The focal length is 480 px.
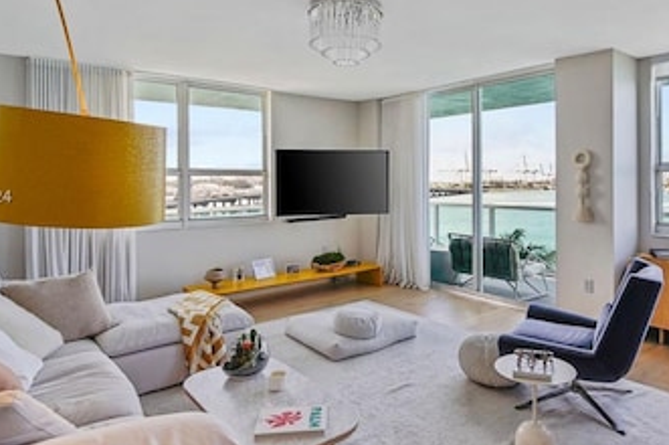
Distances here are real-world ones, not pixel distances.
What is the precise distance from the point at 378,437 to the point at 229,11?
2.70 m

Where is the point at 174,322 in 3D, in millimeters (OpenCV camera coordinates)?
(-1004, 647, 3373)

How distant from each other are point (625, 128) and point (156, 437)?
13.4ft

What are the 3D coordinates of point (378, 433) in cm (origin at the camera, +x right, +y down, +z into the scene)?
(27, 111, 259)

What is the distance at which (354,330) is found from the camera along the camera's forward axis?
148 inches

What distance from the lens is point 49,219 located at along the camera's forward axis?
3.73 ft

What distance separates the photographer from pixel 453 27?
3269 mm

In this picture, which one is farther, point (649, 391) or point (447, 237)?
point (447, 237)

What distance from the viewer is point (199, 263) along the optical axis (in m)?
5.46

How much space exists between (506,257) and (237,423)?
146 inches

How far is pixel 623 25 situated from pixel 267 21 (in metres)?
2.49

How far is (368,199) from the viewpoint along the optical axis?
18.6 feet

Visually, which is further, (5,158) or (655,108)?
(655,108)

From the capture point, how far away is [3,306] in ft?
9.63

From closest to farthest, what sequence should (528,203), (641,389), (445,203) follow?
(641,389) < (528,203) < (445,203)

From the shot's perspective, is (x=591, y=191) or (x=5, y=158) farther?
(x=591, y=191)

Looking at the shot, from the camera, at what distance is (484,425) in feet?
8.44

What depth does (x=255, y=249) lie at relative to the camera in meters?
5.82

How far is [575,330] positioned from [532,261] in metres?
2.26

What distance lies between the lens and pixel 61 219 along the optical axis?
3.74ft

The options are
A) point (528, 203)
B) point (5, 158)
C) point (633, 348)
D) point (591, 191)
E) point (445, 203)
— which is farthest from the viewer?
point (445, 203)

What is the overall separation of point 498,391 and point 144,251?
3.69 metres

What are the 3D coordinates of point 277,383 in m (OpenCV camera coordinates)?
(-0.26, 0.82, 2.58)
